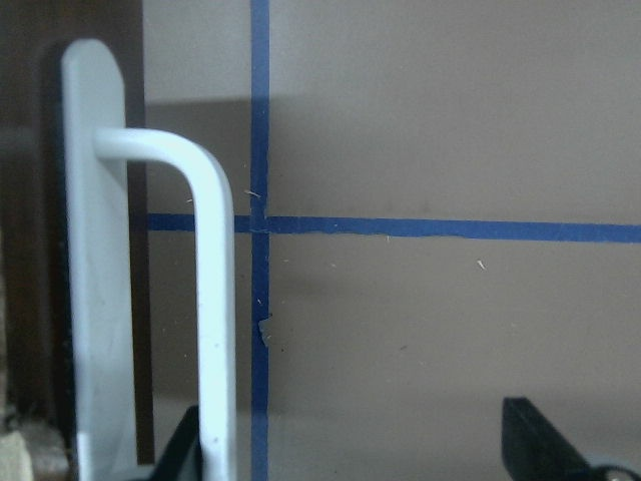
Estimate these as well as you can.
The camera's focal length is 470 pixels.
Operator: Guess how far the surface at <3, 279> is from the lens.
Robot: 121 millimetres
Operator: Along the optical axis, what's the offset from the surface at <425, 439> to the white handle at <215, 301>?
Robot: -136 millimetres
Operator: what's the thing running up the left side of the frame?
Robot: It's a white handle on a flat white backing plate.
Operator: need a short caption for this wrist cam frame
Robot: White handle above a blue-taped surface
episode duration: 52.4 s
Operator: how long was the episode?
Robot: The episode lasted 52.4 s.
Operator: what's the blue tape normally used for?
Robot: Marking lines or masking surfaces
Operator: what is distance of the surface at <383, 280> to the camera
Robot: 260 millimetres
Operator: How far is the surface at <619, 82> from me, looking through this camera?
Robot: 243 millimetres
